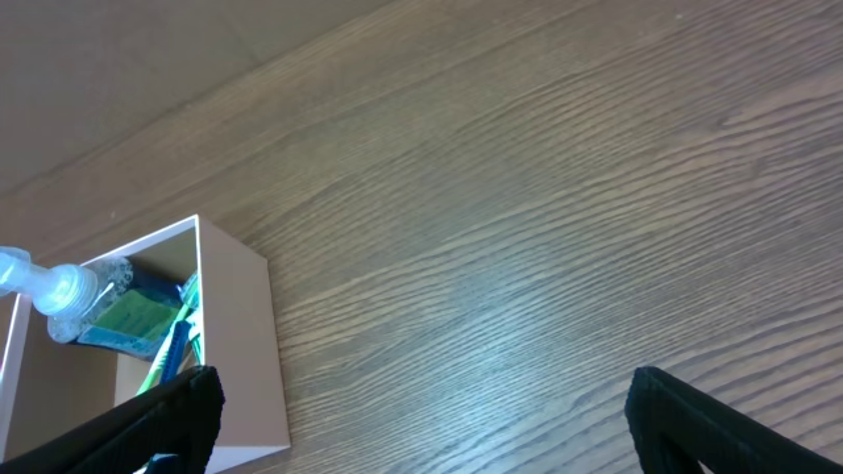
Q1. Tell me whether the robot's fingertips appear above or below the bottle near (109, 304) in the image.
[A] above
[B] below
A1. [B]

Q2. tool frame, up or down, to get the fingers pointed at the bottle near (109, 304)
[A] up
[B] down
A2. [B]

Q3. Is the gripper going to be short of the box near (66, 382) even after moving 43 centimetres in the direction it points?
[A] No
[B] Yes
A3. [A]

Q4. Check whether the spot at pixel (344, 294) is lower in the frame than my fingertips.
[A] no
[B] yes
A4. [A]

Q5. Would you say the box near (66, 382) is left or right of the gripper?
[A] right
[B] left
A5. [B]

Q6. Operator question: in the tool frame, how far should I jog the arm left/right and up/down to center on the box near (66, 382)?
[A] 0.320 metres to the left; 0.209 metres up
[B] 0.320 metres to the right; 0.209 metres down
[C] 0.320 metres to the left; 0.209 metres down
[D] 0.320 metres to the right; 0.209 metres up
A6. [C]

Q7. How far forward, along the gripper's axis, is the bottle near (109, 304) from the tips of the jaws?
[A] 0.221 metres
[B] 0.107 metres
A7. [A]

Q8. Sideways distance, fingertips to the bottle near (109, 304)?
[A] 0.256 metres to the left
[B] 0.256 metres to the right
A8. [A]

